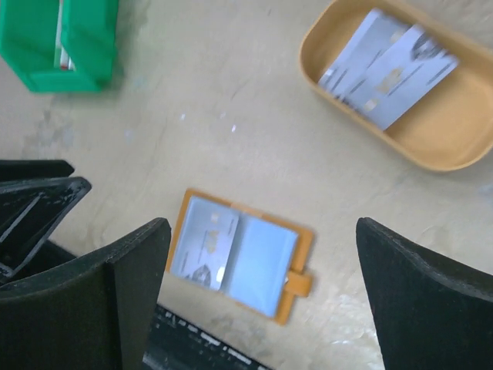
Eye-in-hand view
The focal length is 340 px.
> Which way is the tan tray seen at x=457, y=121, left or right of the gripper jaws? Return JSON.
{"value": "right"}
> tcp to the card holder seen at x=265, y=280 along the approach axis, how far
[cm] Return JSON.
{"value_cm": 6.3}
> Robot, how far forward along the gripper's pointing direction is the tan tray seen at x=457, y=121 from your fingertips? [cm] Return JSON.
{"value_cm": 15.7}
